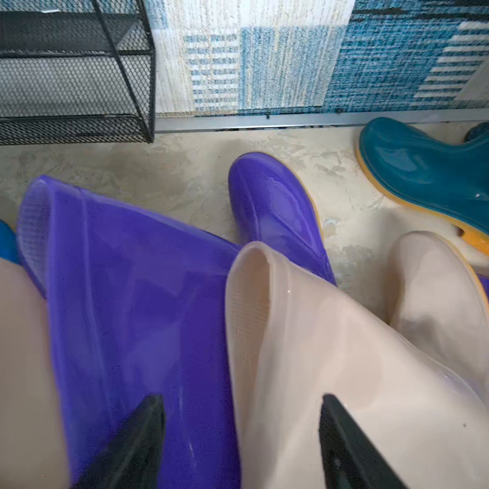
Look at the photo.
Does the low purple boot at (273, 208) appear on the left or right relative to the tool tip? Right
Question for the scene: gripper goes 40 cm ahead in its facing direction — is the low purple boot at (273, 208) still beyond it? No
